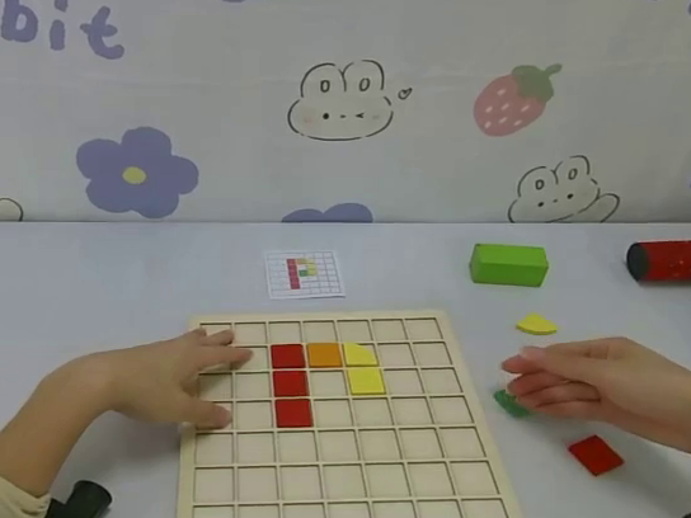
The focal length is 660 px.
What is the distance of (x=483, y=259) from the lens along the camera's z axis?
2.062 ft

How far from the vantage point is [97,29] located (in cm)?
52.5

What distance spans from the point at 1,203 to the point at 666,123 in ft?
2.212

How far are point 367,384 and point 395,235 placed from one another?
0.222 m

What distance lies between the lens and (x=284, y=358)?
0.536 metres

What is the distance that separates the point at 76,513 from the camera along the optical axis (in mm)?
396

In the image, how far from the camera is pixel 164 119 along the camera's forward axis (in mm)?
592

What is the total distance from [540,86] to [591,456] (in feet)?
1.141

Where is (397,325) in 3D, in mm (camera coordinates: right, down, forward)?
(42, 63, 582)

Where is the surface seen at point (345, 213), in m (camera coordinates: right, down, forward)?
(-0.001, -0.053, 0.697)

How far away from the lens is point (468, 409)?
1.701 ft

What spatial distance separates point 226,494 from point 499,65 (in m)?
0.449

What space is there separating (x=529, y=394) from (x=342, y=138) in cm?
29.3

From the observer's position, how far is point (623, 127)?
678mm

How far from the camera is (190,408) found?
0.438 metres

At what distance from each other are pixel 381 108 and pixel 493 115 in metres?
0.104

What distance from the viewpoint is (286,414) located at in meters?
0.497

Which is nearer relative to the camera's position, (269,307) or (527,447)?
(527,447)

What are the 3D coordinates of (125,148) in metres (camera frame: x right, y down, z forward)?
(-0.211, -0.118, 0.611)

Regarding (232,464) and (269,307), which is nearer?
(232,464)
